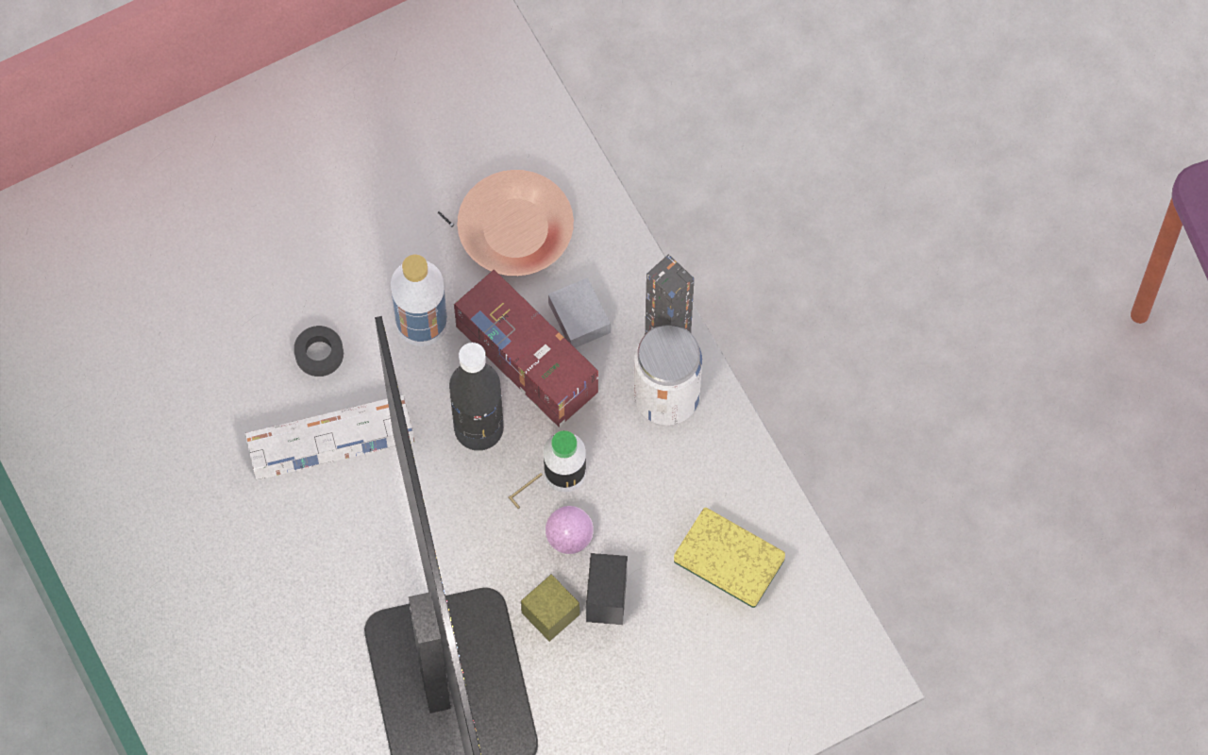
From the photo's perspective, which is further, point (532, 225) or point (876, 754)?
point (876, 754)

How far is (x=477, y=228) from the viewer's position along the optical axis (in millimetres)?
4334

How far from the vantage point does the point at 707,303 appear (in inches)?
209.57

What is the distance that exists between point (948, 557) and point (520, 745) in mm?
1251

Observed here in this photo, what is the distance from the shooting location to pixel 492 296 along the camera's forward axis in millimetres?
4231

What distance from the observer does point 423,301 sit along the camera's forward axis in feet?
13.680

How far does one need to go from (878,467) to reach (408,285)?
1.267 m

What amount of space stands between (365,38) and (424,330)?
0.429m

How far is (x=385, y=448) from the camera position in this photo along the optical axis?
4.233 metres

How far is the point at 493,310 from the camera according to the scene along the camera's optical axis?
4.224 m

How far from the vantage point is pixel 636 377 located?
13.669 feet

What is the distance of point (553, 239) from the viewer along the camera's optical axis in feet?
14.197

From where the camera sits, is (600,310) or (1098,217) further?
(1098,217)

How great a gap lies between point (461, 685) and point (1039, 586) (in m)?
1.707

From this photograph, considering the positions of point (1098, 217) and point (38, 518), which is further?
point (1098, 217)

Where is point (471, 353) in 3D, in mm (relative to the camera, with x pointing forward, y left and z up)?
(4032, 151, 27)

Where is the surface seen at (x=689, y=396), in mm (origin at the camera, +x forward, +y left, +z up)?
(4179, -101, -23)
